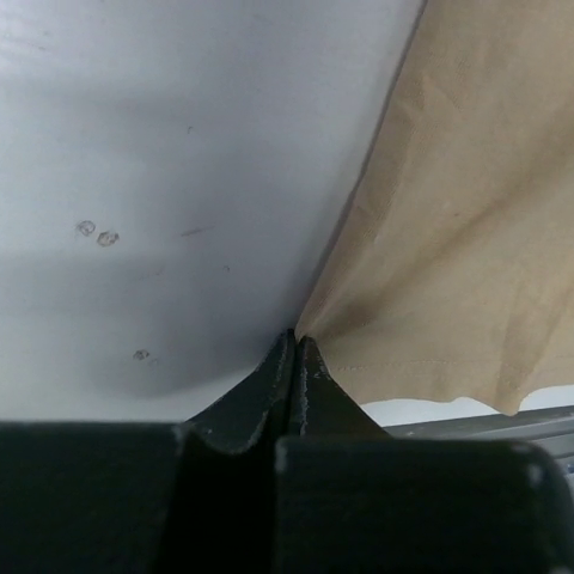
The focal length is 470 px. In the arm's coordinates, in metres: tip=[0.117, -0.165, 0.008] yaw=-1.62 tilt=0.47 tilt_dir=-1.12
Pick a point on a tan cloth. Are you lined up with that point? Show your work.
Tan cloth: at (517, 251)
Spot straight below the gripper: (296, 341)
Offset right in the picture ≈ 0.082 m
Offset up in the picture ≈ 0.016 m
Picture right, in the arm's axes = (cos(yaw), sin(yaw)) = (cos(-1.62), sin(-1.62)) = (-0.049, -0.999)
Picture up, in the arm's axes = (-sin(yaw), cos(yaw)) = (0.999, -0.049)
Move = offset right * picture right + offset up * picture up = 0.082 * (-0.049, -0.999) + 0.016 * (0.999, -0.049) = (0.012, -0.083) m
New position = tip + move = (0.117, -0.165) + (0.012, -0.083) = (0.129, -0.248) m
Distance to move = sqrt(0.012^2 + (-0.083)^2) = 0.084 m
Lined up (within 0.02 m)? 0.084 >= 0.02, so no
